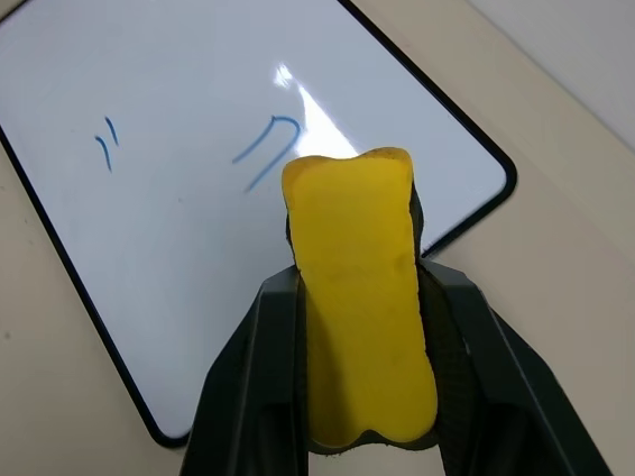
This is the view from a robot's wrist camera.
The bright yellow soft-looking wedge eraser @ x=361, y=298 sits 3.3 in from the camera.
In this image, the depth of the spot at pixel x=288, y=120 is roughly 9.2 in.
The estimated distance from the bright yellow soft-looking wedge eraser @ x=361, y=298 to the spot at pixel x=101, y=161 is 9.0 in.
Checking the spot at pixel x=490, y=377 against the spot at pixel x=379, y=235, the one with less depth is the spot at pixel x=490, y=377.
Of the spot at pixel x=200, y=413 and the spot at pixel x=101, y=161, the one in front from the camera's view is the spot at pixel x=200, y=413.
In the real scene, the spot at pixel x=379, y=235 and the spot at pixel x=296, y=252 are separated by 0.7 in, point to point.
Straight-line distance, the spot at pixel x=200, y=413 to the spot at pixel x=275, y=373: 0.5 in.
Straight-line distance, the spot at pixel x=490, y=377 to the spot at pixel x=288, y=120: 7.6 in.
